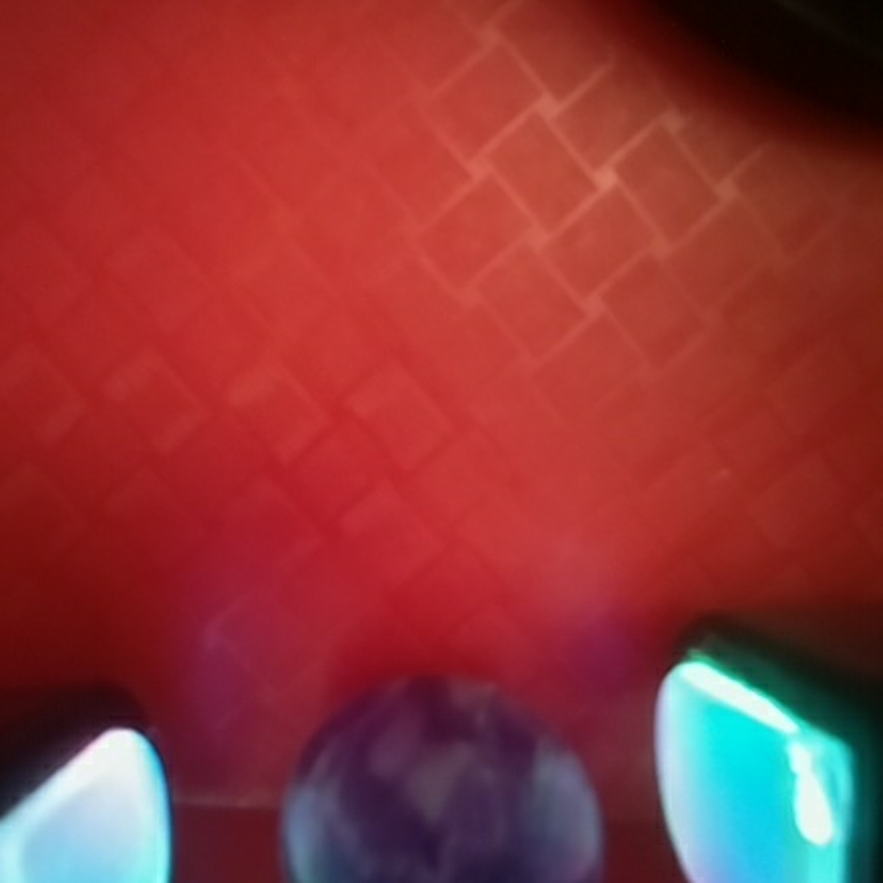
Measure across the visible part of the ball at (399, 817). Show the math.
Actual size ≈ 2.4 cm
Edge pixels: (282, 817), (600, 817)
Size in the image = 600 - 282 = 318 px
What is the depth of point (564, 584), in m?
0.06
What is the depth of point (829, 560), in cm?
6.3
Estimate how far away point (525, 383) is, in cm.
6.1
